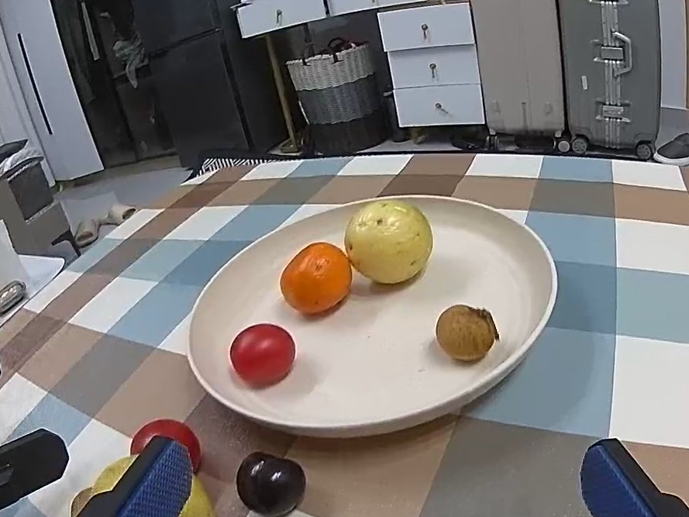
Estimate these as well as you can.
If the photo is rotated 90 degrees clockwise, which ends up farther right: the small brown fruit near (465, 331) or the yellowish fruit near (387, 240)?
The yellowish fruit.
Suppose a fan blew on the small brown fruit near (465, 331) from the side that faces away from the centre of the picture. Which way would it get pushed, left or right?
Left.
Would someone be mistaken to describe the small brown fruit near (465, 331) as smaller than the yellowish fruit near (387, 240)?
No.
